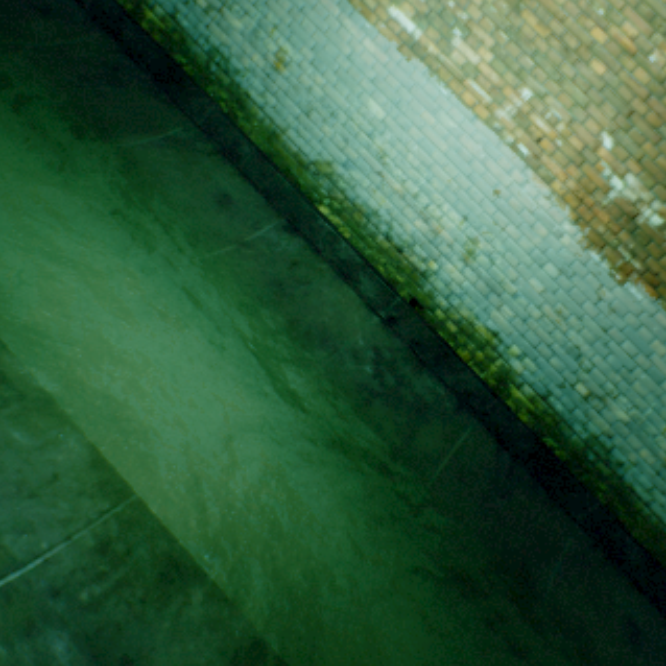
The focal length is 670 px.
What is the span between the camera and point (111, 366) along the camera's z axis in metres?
4.28

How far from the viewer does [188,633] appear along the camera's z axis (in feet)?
10.7

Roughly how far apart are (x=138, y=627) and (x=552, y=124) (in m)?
4.44

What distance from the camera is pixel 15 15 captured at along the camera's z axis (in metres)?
6.12

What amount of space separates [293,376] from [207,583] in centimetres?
191

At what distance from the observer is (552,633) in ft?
16.7

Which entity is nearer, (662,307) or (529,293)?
(662,307)

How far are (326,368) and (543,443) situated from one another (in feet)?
6.87

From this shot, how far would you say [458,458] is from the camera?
570 cm

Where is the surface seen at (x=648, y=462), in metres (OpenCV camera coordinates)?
(2.75, 1.11, 5.64)

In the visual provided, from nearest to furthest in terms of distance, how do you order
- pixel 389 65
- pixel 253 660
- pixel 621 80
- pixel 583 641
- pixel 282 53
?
pixel 253 660
pixel 621 80
pixel 583 641
pixel 389 65
pixel 282 53

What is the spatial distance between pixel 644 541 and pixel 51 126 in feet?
19.7

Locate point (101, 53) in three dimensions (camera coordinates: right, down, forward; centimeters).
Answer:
(-212, -263, 633)

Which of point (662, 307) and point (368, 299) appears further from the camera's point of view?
point (368, 299)

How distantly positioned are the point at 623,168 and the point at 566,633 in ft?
11.9

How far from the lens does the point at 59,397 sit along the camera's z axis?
389 centimetres

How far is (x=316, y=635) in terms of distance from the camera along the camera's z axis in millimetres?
3902

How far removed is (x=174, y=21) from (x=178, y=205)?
203 centimetres

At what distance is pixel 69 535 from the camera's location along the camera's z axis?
10.5ft

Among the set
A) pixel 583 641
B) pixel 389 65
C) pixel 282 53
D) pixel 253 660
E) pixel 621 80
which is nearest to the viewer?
pixel 253 660

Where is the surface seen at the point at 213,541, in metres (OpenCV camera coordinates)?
(-0.59, 1.06, 3.89)

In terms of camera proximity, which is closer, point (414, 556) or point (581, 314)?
point (414, 556)

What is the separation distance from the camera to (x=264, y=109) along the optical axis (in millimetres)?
6244
